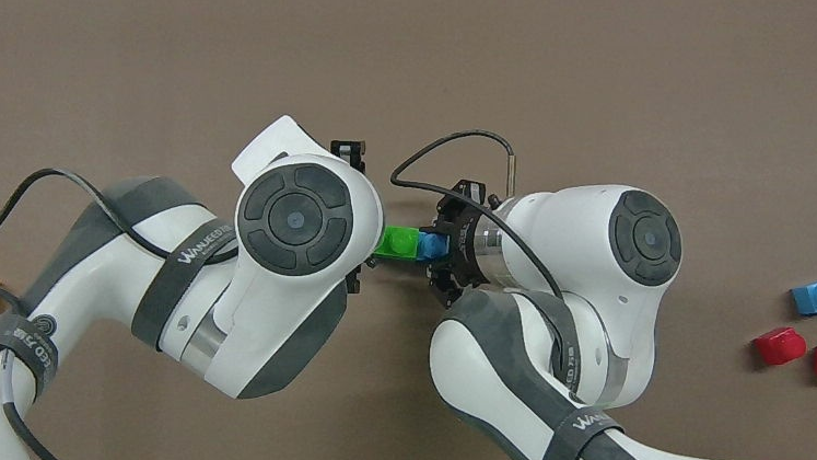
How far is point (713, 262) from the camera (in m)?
0.85
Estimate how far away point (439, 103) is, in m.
0.88
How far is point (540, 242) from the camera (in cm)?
58.1
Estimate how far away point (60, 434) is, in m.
0.83
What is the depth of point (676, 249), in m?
0.55
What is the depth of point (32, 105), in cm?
87.9
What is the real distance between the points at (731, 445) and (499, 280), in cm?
37.5
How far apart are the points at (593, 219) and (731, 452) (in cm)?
44.5
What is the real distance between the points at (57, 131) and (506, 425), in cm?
67.0
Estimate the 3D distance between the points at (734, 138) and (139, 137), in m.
0.69
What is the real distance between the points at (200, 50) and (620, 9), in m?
0.50
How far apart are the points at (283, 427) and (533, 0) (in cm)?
57.3
